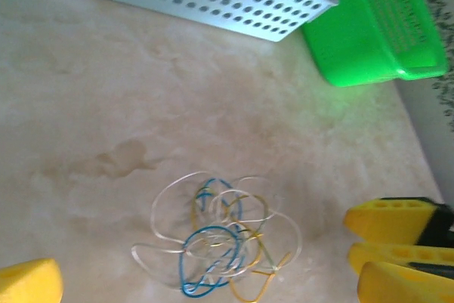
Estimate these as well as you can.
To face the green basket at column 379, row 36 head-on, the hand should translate 7.5 in to the right and 2.3 in up.
